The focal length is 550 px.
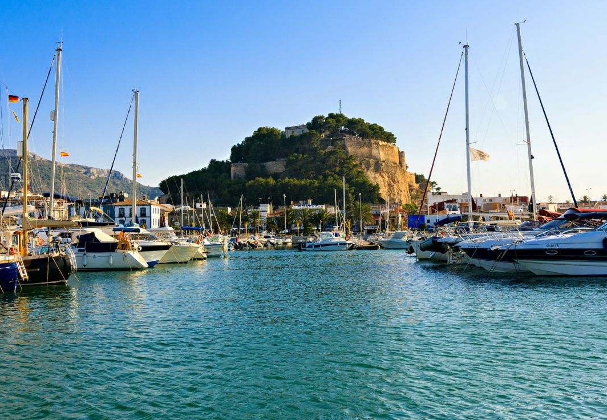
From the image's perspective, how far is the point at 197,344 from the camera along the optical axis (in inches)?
533

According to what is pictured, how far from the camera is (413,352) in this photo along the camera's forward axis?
40.5 feet

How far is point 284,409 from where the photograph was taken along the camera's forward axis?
8806mm

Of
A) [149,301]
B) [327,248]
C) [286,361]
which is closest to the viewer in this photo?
[286,361]

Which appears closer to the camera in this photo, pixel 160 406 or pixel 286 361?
pixel 160 406

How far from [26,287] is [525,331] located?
2162 centimetres

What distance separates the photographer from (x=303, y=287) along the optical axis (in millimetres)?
28009

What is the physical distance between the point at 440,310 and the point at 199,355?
908 centimetres

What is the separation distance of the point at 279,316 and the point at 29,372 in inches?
340

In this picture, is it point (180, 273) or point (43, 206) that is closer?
point (180, 273)

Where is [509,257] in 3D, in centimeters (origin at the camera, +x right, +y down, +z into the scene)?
(1009, 231, 2746)

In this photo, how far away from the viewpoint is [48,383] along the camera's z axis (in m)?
10.1

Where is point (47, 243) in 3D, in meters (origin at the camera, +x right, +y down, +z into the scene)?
(-16.89, 2.21, 35.70)

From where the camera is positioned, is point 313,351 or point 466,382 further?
point 313,351

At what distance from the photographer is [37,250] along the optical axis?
32.6 metres

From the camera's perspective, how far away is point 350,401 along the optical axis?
915 centimetres

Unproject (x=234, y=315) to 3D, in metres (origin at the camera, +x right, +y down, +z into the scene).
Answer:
(-2.31, 3.52, 18.27)

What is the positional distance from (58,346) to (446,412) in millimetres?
9421

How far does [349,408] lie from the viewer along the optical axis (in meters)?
8.82

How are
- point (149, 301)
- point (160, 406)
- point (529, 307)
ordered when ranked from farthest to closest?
point (149, 301)
point (529, 307)
point (160, 406)

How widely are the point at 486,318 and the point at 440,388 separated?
7.55m

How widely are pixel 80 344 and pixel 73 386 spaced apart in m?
3.63

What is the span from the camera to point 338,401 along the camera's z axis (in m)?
9.15
